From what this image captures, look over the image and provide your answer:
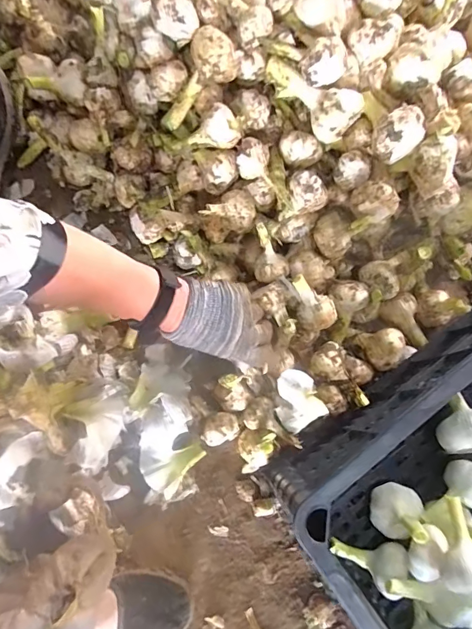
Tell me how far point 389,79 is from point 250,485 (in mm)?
520

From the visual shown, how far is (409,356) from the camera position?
568 millimetres

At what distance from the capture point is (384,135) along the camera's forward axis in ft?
1.489

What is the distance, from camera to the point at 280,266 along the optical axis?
0.514 m

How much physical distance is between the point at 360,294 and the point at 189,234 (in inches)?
9.39

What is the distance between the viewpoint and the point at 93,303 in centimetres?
35.8

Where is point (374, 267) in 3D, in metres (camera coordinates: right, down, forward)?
(0.179, -0.061, 0.535)

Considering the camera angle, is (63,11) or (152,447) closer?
(152,447)

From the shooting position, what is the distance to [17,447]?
0.440 metres

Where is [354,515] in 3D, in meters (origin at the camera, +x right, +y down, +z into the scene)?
(0.144, 0.246, 0.503)

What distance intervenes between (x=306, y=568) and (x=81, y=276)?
45.3 centimetres

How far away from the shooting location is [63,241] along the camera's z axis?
1.011 ft

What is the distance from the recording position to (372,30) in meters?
0.459

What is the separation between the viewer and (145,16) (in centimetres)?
49.0

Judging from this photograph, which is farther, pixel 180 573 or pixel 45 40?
pixel 45 40

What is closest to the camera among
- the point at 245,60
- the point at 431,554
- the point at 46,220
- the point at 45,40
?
the point at 46,220

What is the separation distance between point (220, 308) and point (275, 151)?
0.222 metres

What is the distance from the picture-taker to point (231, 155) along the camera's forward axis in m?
0.504

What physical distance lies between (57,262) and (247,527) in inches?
15.89

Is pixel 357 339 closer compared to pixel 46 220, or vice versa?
pixel 46 220

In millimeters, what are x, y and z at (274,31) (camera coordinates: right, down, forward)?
(45, -327, 476)

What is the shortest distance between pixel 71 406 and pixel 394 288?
1.394 feet

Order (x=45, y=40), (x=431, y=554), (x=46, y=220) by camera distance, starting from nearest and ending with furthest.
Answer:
(x=46, y=220)
(x=431, y=554)
(x=45, y=40)
